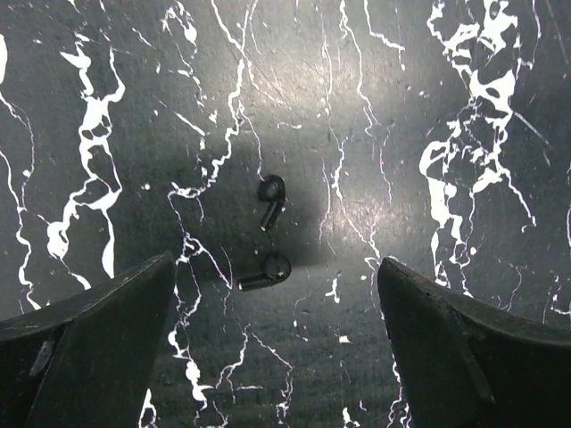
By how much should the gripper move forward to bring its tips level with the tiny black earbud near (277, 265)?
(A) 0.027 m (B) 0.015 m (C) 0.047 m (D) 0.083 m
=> (A)
